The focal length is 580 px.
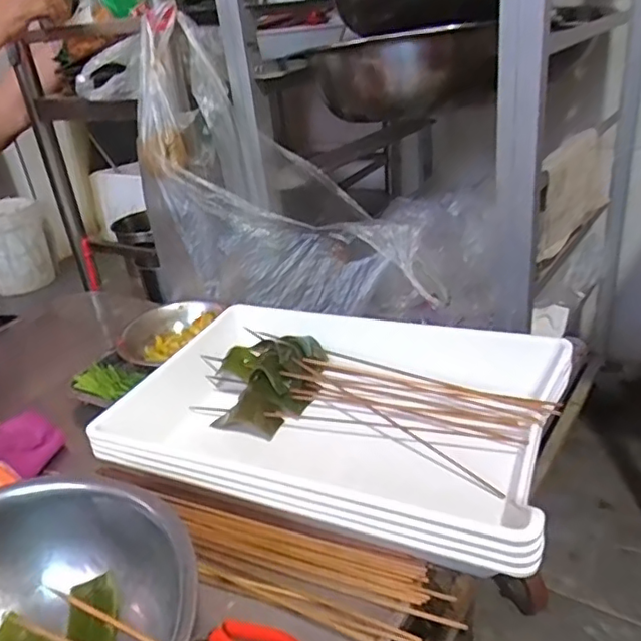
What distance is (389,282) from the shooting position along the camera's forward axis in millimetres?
916

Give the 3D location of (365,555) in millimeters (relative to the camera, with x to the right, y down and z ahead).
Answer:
(36, 189, 467)

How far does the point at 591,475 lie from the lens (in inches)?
49.08

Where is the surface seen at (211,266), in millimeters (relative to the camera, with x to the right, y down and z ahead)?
(-165, -81, 877)

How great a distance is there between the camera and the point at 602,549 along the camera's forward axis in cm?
105.8

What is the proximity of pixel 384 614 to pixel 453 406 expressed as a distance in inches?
7.85

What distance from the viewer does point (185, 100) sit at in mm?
856

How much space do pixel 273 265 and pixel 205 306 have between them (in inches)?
4.97

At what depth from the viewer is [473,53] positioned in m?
0.682

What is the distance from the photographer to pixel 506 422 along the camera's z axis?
1.726 ft

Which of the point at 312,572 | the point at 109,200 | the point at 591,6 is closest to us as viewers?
the point at 312,572

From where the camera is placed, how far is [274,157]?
3.040 feet

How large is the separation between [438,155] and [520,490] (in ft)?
3.373

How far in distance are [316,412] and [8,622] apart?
31.8 cm

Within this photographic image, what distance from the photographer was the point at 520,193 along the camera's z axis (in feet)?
2.318

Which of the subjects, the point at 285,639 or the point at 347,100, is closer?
the point at 285,639

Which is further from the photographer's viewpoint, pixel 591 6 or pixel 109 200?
pixel 109 200

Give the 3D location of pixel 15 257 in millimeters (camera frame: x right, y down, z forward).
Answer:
(-1207, -249, 2295)

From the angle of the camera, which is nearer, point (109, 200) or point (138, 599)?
point (138, 599)

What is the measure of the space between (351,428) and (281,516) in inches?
4.44

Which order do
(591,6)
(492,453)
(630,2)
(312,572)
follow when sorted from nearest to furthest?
(312,572)
(492,453)
(630,2)
(591,6)

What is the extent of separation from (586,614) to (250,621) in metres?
0.761

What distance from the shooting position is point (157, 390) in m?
0.629
